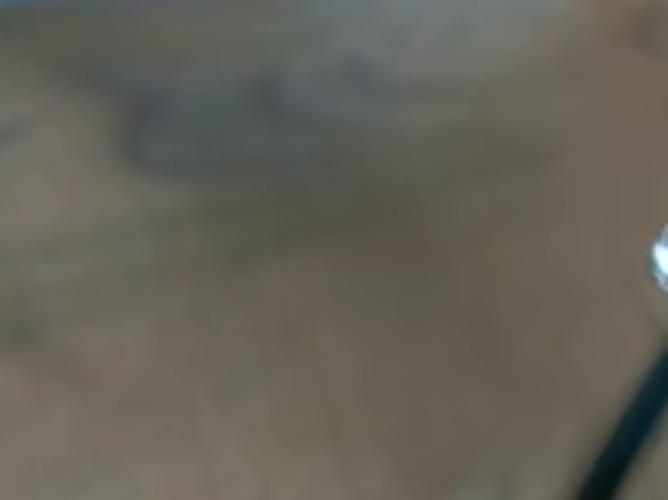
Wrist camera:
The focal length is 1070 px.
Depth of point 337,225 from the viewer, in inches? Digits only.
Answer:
21
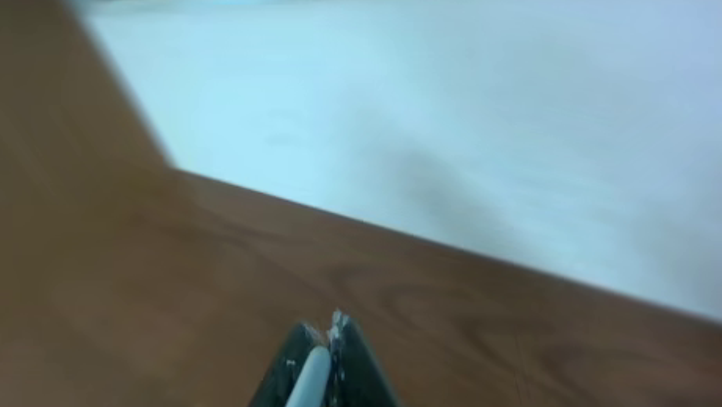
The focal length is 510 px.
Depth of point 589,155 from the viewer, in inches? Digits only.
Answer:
19
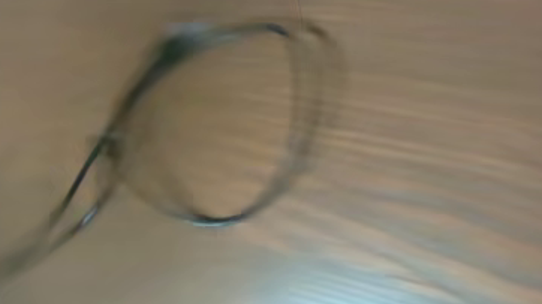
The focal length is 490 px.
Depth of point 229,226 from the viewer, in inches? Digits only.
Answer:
14
